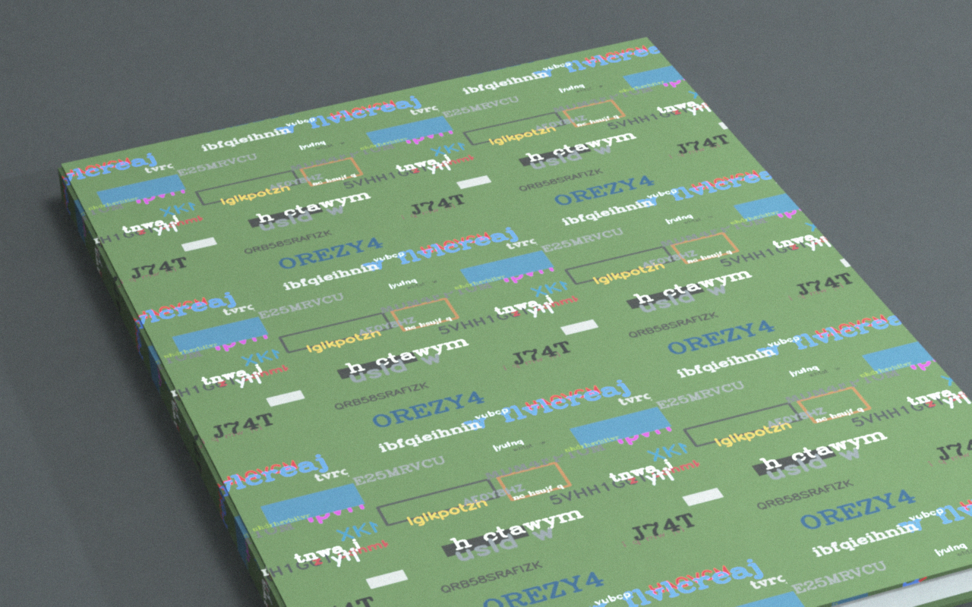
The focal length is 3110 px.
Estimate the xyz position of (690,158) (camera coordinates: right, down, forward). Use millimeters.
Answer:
(50, -35, 754)

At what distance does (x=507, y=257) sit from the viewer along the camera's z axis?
72.0 cm

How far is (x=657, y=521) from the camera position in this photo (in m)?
0.633

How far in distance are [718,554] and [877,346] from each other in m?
0.082

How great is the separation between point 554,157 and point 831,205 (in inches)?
2.67

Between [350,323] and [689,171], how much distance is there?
10.0 cm

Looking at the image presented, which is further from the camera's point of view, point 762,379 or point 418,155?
point 418,155

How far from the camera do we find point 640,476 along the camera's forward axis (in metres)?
0.646

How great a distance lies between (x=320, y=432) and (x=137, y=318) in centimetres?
6.5

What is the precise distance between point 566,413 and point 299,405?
5.8 centimetres

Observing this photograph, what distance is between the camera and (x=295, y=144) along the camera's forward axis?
2.517 feet

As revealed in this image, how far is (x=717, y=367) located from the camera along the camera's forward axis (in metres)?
0.679

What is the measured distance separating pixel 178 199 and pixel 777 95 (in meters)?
0.159

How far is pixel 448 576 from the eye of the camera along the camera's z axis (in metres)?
0.621

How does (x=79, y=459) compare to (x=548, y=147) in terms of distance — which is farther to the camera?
(x=548, y=147)

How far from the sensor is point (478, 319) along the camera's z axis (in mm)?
698

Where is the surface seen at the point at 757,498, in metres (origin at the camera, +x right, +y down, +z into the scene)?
(0.056, 0.040, 0.639)

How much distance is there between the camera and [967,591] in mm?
624

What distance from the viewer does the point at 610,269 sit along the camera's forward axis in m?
0.713

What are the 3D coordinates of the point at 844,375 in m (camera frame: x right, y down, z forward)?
(0.078, 0.016, 0.674)

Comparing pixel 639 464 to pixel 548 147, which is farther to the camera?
pixel 548 147
